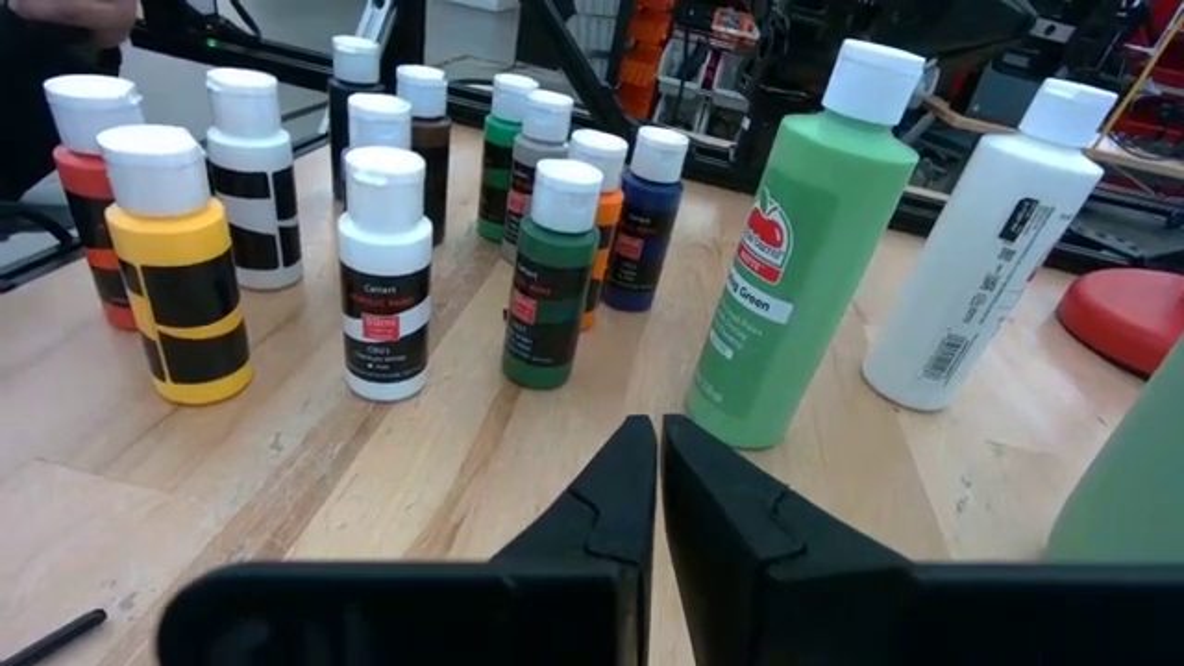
What is the depth value of the taller white bottle near (990, 250) in centimeters? Just the number.
27.0
Tell me the distance between the camera and the green bottle near (794, 261). Give it in centimeters. Just the number.
21.8
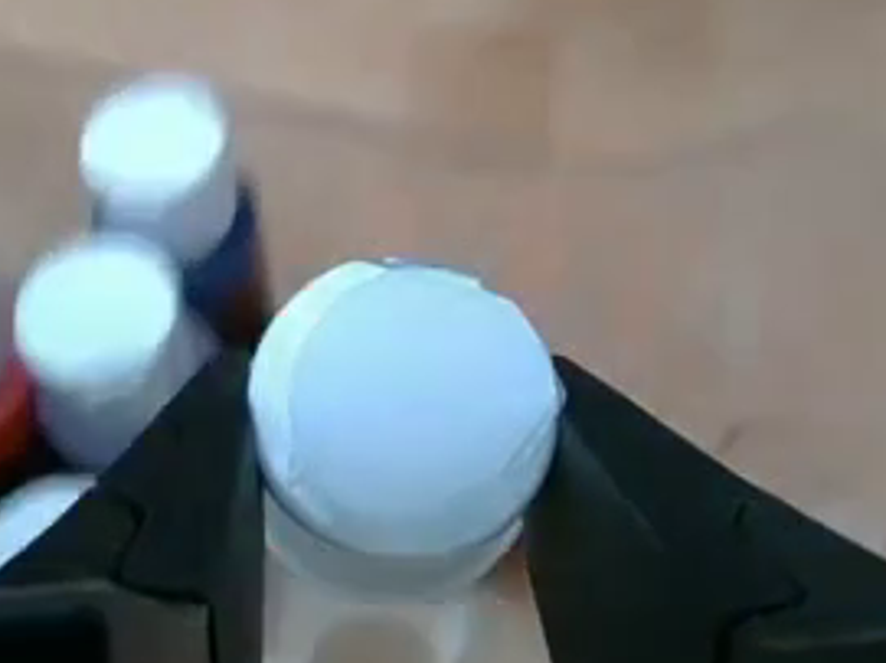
What is the depth value of the white-capped paint bottle near (400, 413) in centimeters? Just the number.
8.8
